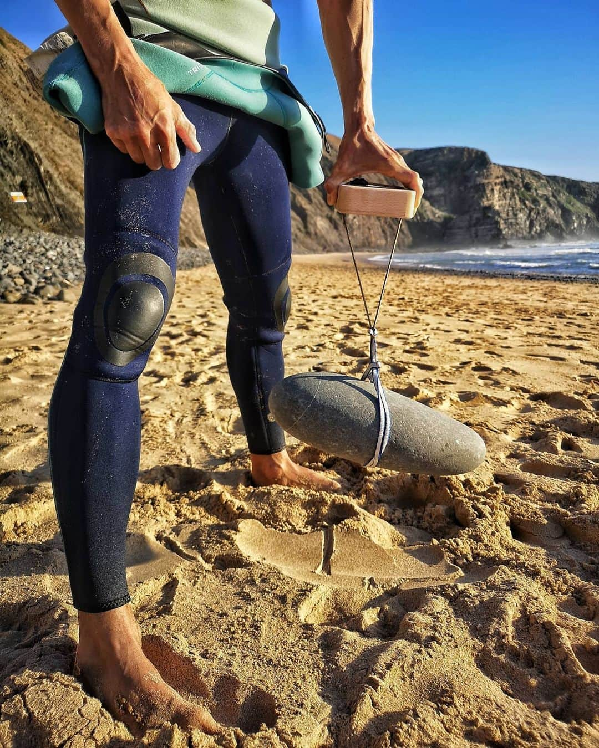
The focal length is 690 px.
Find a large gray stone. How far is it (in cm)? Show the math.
Position in the image: (357, 424)
Edge pixels: (270, 394), (483, 459)
Size in the image = sqrt((483 - 270)^2 + (459 - 394)^2) = 223 px
Real size ≈ 37.1 cm
Distance from the camera = focal length * real size / size in the image = 690 * 37.1 / 223 = 114.8 cm
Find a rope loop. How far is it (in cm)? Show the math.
Position in the image: (372, 357)
Edge pixels: (344, 213), (377, 462)
Size in the image = sqrt((377 - 344)^2 + (462 - 213)^2) = 251 px
Real size ≈ 41.9 cm
Distance from the camera = focal length * real size / size in the image = 690 * 41.9 / 251 = 115.2 cm
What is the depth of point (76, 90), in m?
0.945
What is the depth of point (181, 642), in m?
1.066
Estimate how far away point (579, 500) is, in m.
1.424
